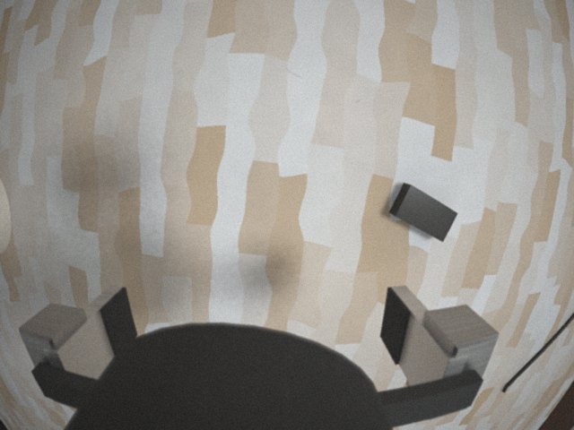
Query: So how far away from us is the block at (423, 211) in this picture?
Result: 16.0 cm
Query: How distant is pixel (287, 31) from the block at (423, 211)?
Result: 13.7 cm
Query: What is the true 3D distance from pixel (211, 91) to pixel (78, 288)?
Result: 18.7 cm
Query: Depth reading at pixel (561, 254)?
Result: 18.2 cm
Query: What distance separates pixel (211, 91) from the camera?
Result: 15.6 cm
